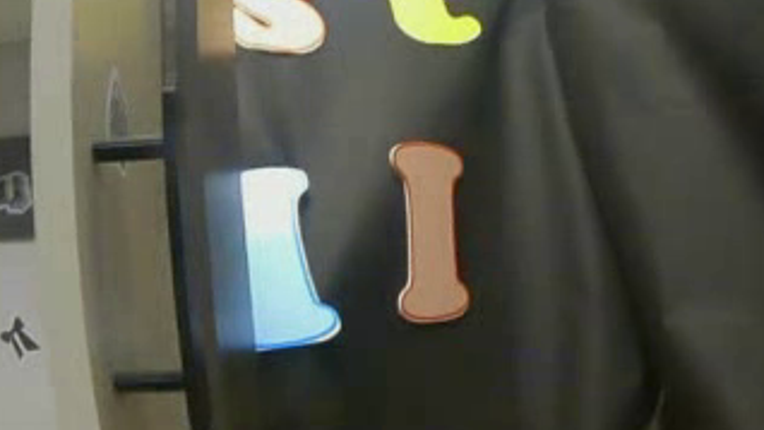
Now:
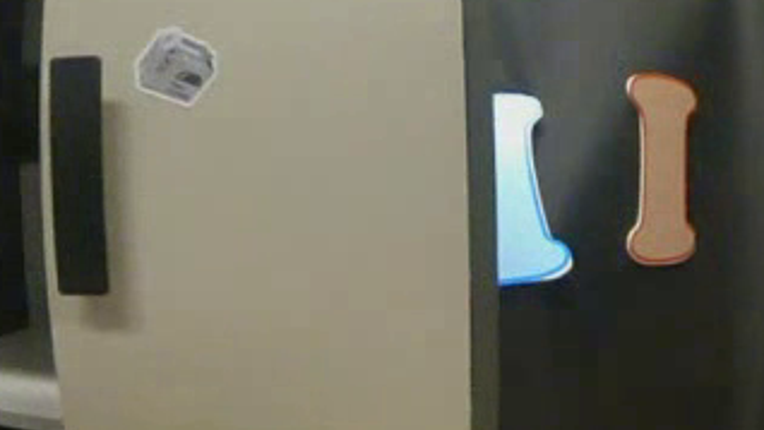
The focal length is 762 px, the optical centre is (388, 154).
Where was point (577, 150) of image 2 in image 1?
[345, 218]
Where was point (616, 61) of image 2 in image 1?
[383, 130]
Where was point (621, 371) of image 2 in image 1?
[399, 424]
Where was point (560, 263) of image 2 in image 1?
[329, 326]
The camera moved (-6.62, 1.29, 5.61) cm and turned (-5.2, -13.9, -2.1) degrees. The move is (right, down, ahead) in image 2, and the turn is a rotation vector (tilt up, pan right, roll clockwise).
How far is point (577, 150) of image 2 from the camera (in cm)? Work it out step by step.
Same point in image 1: (345, 218)
Lens distortion: too large to triangulate
Estimated depth ~ 105.9 cm
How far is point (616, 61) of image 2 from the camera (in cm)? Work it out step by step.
Same point in image 1: (383, 130)
Lens distortion: too large to triangulate
Estimated depth ~ 111.8 cm
